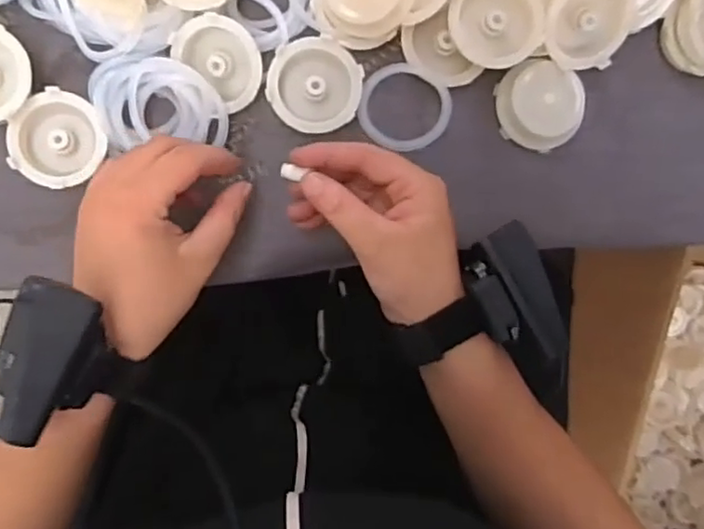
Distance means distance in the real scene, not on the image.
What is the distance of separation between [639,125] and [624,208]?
0.174 feet

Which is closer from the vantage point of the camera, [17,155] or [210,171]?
[210,171]

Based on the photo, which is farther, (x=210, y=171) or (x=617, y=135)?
(x=617, y=135)

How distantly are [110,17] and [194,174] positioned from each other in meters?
0.114

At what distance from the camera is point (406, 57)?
37.8 cm

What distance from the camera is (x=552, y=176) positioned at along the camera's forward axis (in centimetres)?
40.6

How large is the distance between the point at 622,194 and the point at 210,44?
10.74 inches

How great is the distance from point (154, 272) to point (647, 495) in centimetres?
95.6

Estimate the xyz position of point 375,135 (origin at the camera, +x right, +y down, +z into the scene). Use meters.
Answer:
(0.014, -0.078, 0.386)

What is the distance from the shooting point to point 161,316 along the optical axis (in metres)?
0.322

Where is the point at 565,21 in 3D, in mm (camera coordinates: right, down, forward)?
(125, -142, 374)

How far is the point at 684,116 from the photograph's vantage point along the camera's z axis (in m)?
0.410

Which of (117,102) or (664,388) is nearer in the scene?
(117,102)

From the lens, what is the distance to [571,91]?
377 millimetres

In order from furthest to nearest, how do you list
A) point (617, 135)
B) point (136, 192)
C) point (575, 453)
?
1. point (617, 135)
2. point (575, 453)
3. point (136, 192)

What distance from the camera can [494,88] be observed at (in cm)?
39.0

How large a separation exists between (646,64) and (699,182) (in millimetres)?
84

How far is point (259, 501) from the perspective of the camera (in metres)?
0.338

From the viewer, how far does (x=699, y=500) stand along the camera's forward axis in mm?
996

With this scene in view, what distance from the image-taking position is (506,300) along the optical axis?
0.325 metres

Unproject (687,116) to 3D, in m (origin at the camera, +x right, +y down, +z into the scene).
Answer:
(0.216, -0.095, 0.410)

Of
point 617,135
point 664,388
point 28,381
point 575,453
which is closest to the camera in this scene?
point 28,381

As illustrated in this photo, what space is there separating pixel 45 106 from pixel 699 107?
40.4 cm
